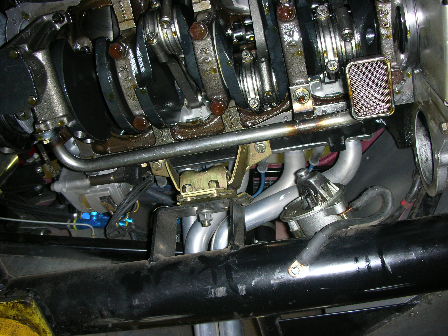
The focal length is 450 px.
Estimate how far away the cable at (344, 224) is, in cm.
64.5
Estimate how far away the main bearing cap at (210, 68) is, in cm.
60.5
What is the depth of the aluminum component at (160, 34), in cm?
62.2
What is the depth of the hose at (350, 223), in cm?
64.5
